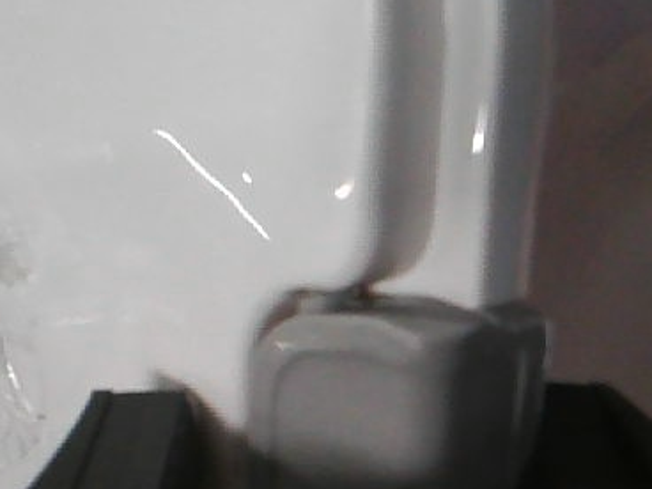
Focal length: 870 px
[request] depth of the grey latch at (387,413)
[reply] 91 mm, roughly.
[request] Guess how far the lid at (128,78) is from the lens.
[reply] 114 mm or so.
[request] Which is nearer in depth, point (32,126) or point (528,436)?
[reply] point (528,436)
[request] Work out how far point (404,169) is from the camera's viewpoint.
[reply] It's about 93 mm away.
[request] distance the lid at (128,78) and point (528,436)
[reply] Close to 66 mm.
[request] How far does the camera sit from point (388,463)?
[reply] Looks like 92 mm.
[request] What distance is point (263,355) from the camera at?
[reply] The depth is 100 mm.
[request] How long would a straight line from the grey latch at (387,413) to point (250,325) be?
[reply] The distance is about 24 mm.
